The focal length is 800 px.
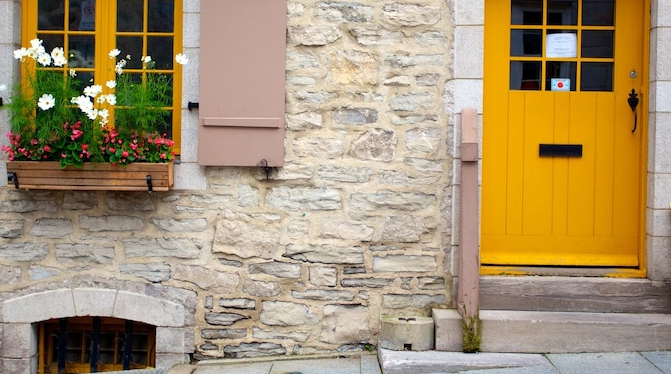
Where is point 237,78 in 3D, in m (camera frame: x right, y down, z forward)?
(-0.60, -0.66, 4.83)

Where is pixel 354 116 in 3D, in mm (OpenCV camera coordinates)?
(116, -434, 4896)

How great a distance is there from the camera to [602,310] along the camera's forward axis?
4887mm

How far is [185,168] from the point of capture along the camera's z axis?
4912mm

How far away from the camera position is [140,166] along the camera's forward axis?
15.2ft

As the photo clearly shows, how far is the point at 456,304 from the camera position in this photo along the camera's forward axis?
4.90 m

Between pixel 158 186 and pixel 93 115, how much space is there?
559 mm

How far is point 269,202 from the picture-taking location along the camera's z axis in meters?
4.93

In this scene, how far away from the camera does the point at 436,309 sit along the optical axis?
4.89 metres

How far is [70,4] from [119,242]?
5.11 feet

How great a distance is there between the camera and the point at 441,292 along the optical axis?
495 centimetres

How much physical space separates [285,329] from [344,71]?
64.3 inches

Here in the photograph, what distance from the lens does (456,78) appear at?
4.84 meters

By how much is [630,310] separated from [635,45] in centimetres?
164

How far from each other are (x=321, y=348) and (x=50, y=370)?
177 cm

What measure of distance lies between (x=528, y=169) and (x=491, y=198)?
30 centimetres

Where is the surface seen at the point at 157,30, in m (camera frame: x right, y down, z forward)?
(-1.14, -1.00, 5.06)

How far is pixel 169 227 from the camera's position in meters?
4.94
